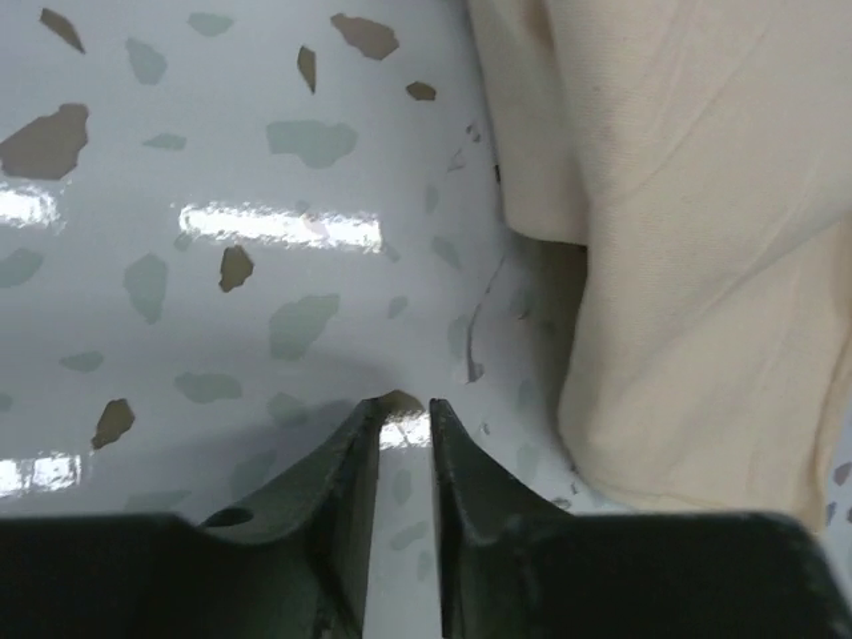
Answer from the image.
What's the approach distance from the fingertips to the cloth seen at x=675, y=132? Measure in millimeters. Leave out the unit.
39
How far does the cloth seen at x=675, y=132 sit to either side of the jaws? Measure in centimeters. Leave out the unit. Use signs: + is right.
6.8
